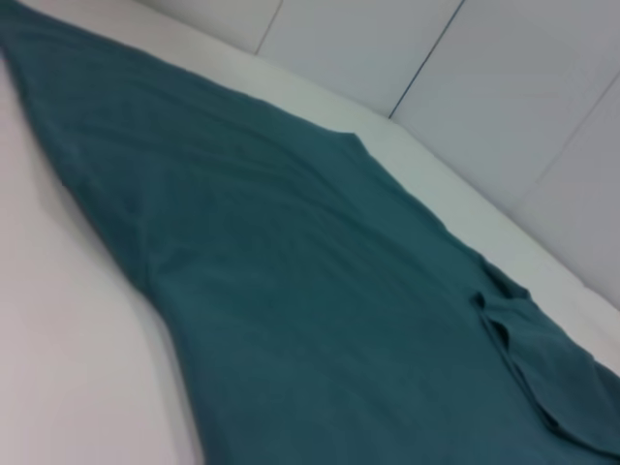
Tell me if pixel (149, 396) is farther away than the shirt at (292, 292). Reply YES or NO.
NO.

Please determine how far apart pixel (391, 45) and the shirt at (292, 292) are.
0.947 meters.

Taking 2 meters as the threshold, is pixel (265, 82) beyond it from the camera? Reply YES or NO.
NO.

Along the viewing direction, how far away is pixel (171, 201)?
0.422 meters.

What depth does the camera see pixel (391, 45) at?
1.223 meters.

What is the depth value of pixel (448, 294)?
0.559 meters.

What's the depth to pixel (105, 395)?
0.247 meters.

